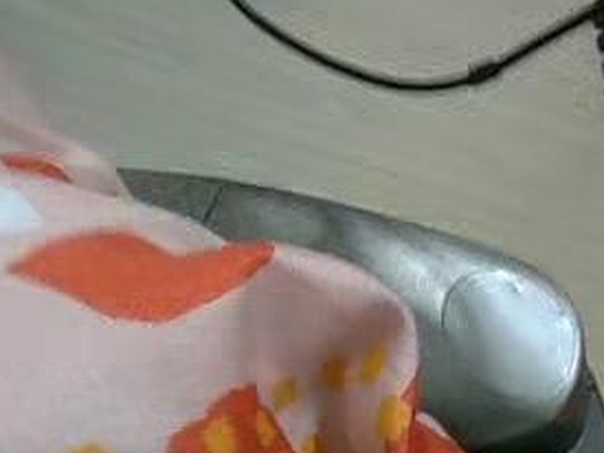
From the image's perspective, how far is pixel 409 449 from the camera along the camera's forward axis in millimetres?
98

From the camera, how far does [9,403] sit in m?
0.08

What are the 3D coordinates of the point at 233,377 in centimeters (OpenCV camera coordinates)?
(-0.7, 1.6, 9.7)

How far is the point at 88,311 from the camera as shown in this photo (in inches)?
3.72

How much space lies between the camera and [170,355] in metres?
0.09

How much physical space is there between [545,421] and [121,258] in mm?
270

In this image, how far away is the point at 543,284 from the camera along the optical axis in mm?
372

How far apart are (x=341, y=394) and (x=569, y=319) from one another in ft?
0.94

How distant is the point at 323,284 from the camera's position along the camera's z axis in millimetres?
105

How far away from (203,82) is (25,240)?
924 mm

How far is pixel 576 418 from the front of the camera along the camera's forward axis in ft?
1.15

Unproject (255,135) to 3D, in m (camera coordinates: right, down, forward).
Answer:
(-0.049, -0.096, 0.988)

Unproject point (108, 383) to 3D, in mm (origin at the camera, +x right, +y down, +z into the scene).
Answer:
(-19, 16, 88)

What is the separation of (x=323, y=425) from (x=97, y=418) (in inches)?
1.06

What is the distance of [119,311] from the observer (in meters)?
0.10

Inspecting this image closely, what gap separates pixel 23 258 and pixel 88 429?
25 millimetres

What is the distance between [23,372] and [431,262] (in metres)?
0.29

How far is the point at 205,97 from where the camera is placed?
100.0cm
